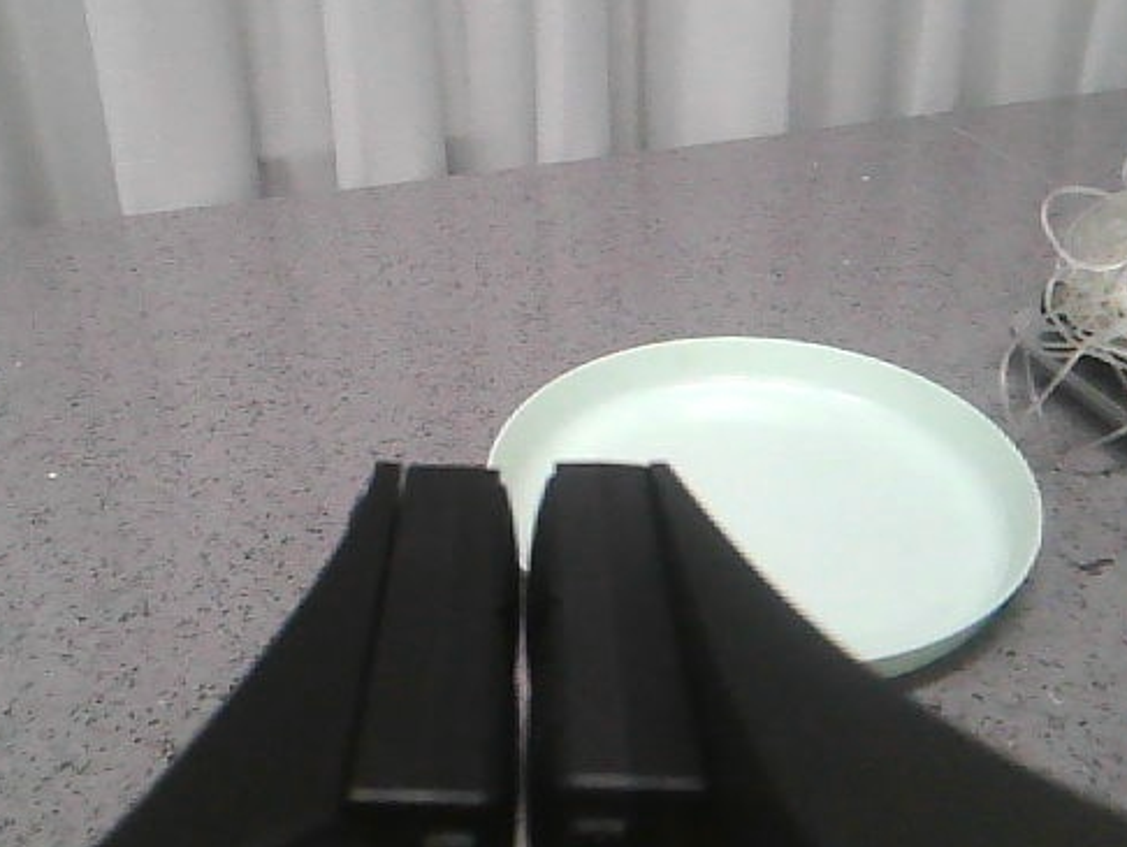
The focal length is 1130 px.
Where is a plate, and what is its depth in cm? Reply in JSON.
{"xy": [880, 502], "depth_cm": 40.1}
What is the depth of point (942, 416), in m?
0.423
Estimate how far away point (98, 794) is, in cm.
31.1
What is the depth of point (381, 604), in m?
0.089
